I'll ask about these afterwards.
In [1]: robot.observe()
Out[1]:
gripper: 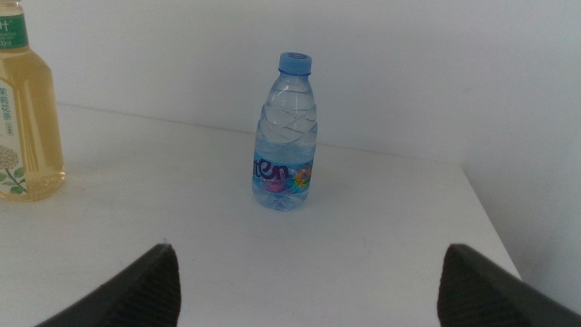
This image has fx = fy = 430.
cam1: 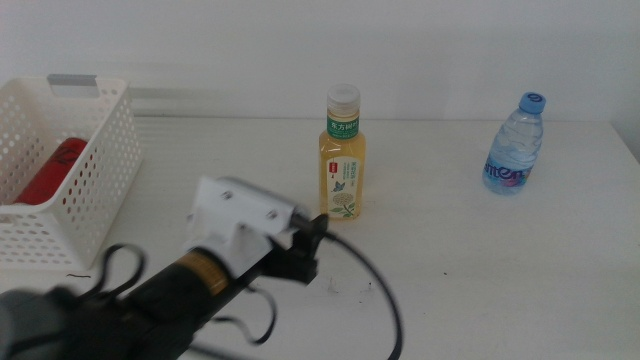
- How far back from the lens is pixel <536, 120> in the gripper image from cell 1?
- 60.5 cm
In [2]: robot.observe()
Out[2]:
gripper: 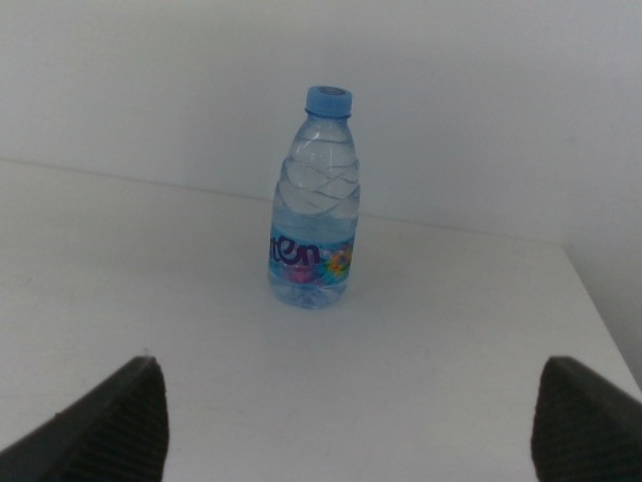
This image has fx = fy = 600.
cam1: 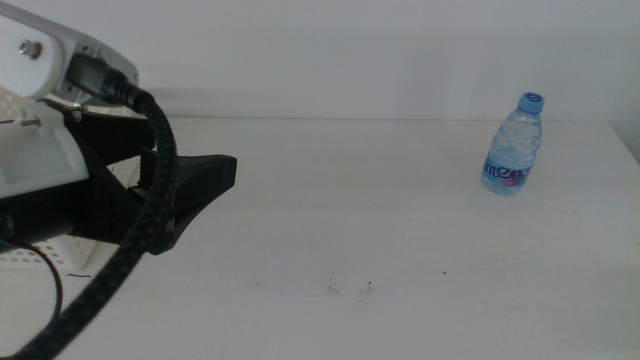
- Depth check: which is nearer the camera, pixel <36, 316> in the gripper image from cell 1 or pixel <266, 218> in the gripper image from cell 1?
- pixel <36, 316> in the gripper image from cell 1
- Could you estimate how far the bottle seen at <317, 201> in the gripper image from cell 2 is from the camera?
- 42.6 cm
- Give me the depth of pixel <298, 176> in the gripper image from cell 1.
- 44.9 cm
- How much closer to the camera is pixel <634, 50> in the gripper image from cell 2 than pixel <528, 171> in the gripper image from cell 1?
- 8.5 cm
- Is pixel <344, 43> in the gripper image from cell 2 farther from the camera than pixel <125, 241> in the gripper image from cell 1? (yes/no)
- yes
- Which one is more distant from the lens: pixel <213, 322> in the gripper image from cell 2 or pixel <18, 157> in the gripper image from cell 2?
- pixel <18, 157> in the gripper image from cell 2
